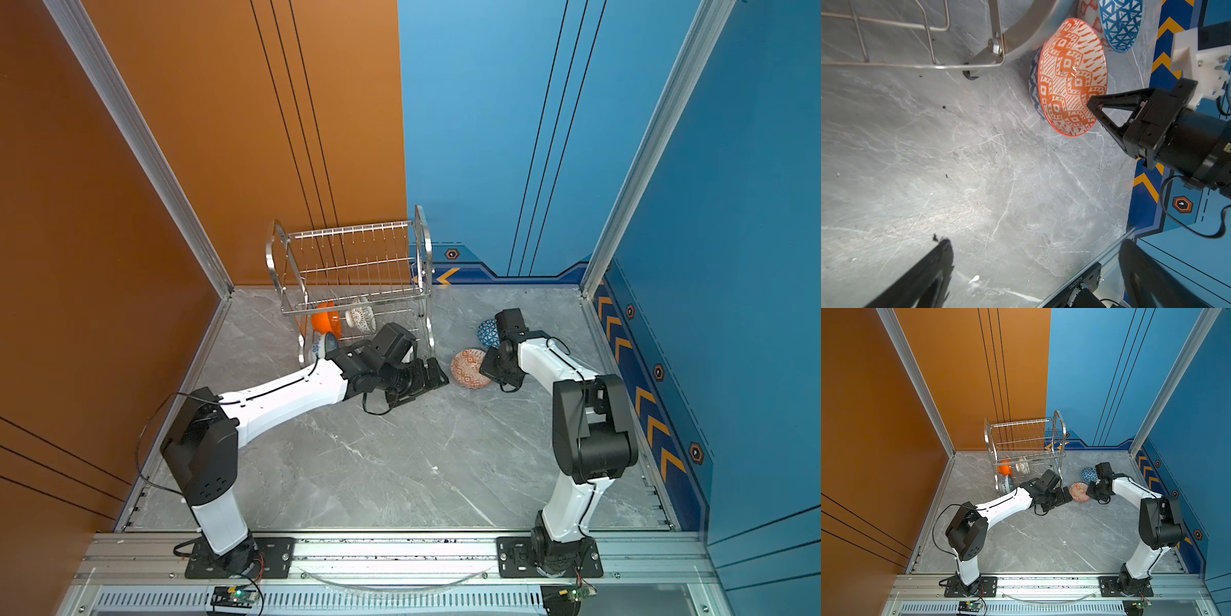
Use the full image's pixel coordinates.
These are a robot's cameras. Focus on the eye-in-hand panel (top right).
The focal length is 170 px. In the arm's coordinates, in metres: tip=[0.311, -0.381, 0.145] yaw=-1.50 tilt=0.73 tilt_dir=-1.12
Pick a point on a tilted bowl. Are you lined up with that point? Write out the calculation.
Tilted bowl: pixel (1072, 77)
Spot straight below the gripper: (960, 180)
Offset right in the picture ≈ 0.144 m
Offset up in the picture ≈ 0.111 m
Picture right, in the arm's axes = (cos(yaw), sin(yaw)) = (cos(-1.50), sin(-1.50)) = (0.071, -0.997)
Picture up, in the arm's axes = (-sin(yaw), cos(yaw)) = (0.997, 0.071)
Move = offset right * picture right + offset up * picture up = 0.144 * (0.071, -0.997) + 0.111 * (0.997, 0.071) = (0.121, -0.136) m
Goal = tip + move = (0.311, -0.381) + (0.121, -0.136) = (0.432, -0.517) m
Distance to move = sqrt(0.121^2 + (-0.136)^2) = 0.182 m
Lined up (within 0.02 m)? 0.182 >= 0.02, so no
